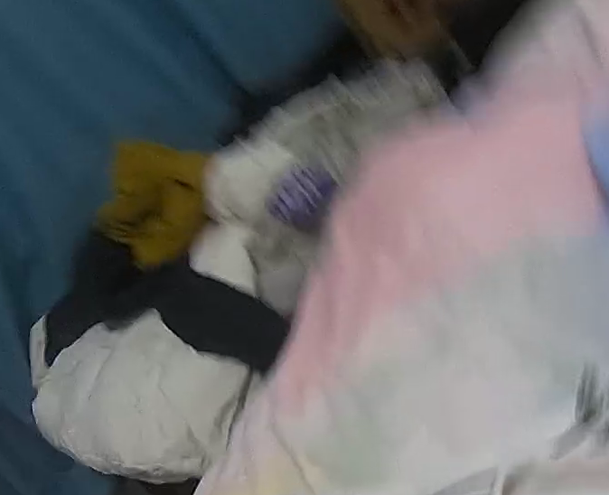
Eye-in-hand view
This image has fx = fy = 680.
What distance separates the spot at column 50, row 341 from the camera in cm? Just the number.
124.1
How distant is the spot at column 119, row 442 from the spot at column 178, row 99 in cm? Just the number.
92.0
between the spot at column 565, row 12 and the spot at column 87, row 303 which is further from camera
spot at column 87, row 303
